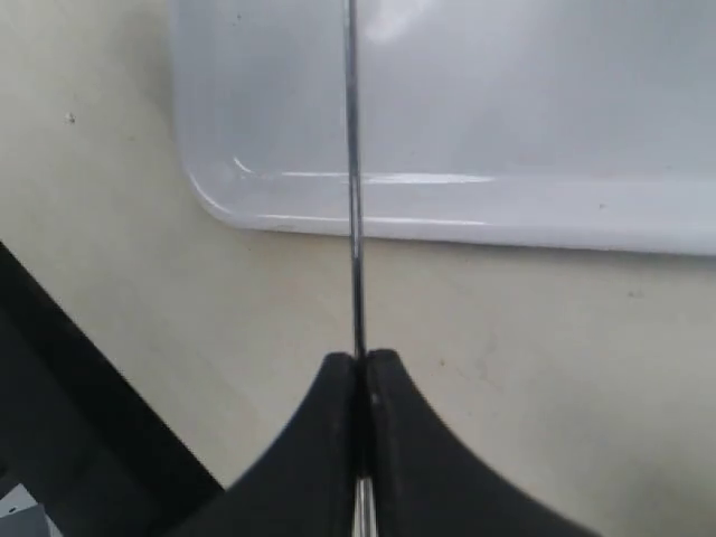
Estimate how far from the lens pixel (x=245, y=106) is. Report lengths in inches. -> 8.1
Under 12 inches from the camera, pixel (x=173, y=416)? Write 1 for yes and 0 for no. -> 1
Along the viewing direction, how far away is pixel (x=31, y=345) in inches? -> 13.9
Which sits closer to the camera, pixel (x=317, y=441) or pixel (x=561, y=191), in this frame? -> pixel (x=317, y=441)
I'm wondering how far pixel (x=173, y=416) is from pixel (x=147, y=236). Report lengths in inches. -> 3.2
